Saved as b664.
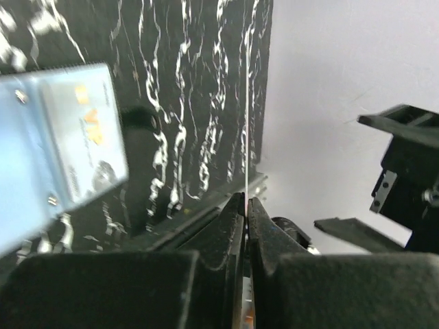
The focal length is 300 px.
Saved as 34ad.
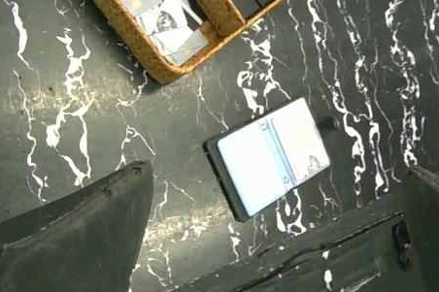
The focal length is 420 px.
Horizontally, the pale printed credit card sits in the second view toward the right.
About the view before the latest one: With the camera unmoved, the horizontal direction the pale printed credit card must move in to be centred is right.
